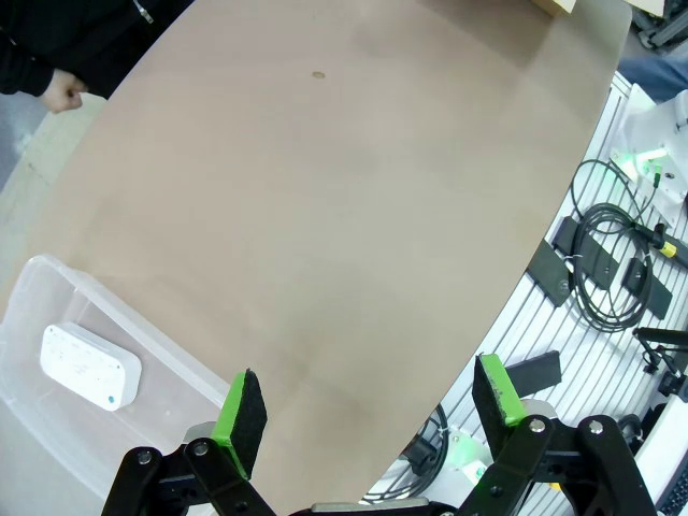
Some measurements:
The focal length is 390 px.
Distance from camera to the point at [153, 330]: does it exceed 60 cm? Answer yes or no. No.
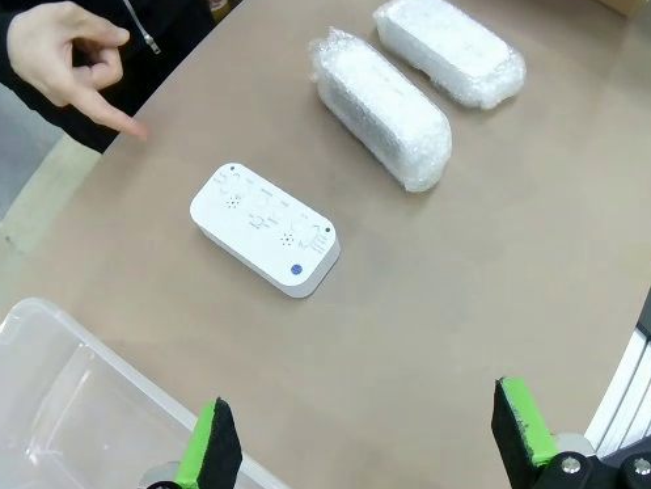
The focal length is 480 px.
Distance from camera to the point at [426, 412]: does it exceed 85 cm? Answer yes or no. No.
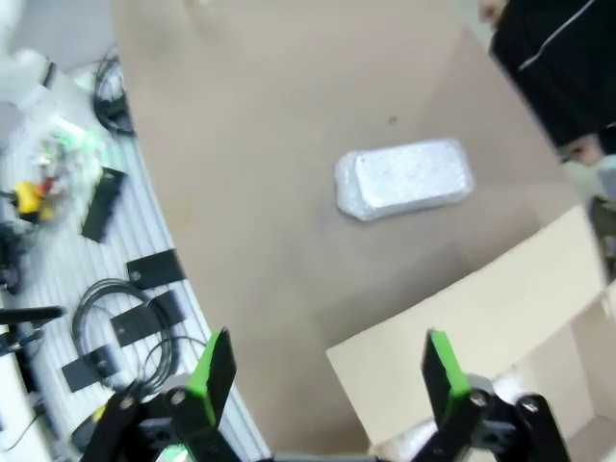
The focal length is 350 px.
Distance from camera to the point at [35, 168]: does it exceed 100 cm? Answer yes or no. No.
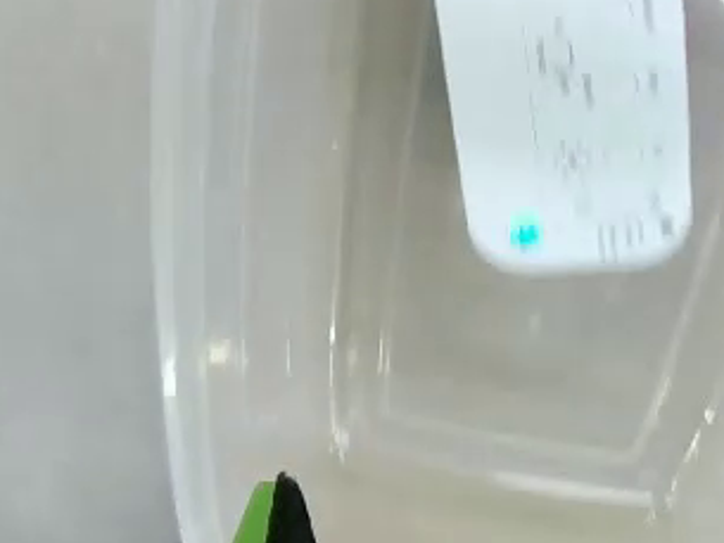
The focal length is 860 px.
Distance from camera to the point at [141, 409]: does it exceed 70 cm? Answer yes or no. Yes.
